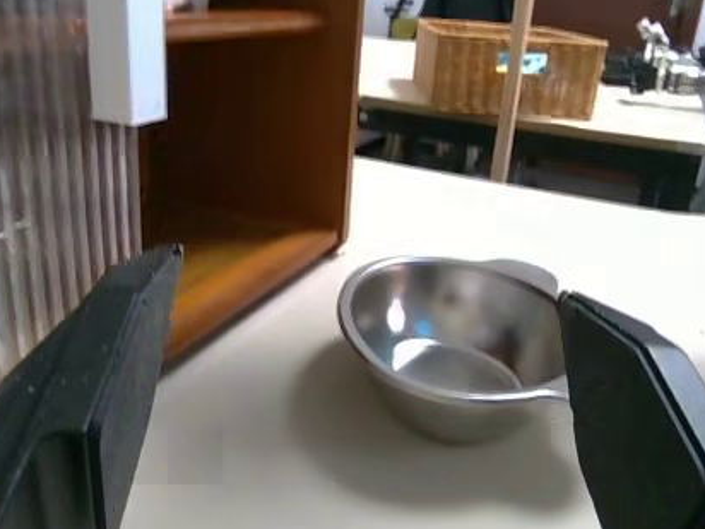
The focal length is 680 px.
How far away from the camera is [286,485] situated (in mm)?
281

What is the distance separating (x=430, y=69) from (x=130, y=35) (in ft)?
3.081

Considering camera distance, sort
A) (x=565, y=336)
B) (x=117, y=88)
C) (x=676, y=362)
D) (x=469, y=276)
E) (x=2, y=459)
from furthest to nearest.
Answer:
(x=469, y=276)
(x=117, y=88)
(x=565, y=336)
(x=676, y=362)
(x=2, y=459)

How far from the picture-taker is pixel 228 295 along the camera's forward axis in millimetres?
381

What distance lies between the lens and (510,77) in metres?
0.955

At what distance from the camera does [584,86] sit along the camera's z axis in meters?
1.077

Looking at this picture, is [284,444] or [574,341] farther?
[284,444]

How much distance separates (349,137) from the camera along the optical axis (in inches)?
17.99

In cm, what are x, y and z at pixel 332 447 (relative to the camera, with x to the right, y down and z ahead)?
(-0.9, 8.2, 30.5)

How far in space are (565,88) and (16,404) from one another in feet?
3.658

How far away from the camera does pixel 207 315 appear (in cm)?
36.3

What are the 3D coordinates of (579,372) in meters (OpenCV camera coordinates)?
(0.034, 0.016, 0.104)

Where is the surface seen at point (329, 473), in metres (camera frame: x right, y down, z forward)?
(-0.010, 0.089, 0.290)

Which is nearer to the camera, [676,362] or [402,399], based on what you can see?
[676,362]

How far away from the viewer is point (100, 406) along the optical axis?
0.069m

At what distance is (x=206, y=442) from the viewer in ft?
0.981

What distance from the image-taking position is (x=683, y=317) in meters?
0.447

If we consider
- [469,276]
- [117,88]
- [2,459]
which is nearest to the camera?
[2,459]

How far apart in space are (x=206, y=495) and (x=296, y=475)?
3.9 cm

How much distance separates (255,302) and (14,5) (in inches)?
9.55

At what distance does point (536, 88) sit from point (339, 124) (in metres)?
0.717

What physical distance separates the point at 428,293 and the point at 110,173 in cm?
19.5

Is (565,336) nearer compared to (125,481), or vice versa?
(125,481)
